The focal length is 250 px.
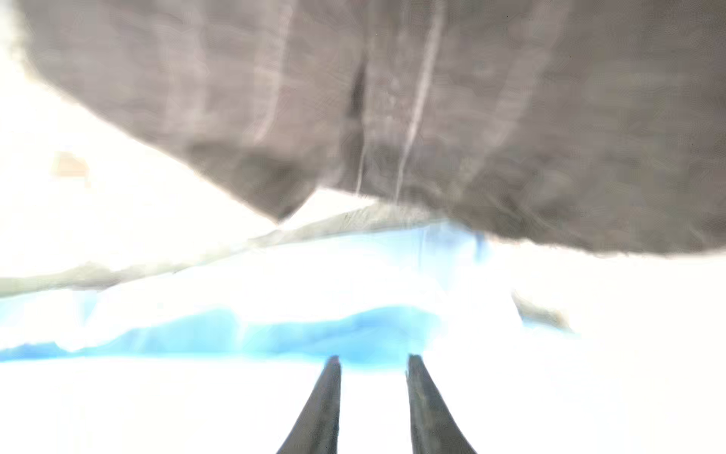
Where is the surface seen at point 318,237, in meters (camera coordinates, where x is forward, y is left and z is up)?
(0.152, 0.032, -0.008)

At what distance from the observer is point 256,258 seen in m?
0.15

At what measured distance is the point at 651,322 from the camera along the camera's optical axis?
0.434ft

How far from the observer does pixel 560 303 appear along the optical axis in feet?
0.45

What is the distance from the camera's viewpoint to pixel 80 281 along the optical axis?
177 mm

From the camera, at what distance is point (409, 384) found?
0.261 feet

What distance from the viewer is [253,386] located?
0.562 feet

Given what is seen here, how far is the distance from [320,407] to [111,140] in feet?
0.65

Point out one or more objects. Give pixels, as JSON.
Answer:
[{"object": "dark charcoal pinstriped shirt", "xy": [432, 98]}]

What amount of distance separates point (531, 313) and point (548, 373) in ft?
0.10

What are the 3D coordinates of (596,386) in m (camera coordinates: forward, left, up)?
(0.140, -0.123, -0.084)

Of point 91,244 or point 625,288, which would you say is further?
point 91,244

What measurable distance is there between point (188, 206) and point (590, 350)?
0.806 ft

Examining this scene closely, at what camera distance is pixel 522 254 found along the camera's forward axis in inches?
5.31

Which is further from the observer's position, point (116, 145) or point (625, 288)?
point (116, 145)

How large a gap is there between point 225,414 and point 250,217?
0.440 ft

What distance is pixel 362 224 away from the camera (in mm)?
142
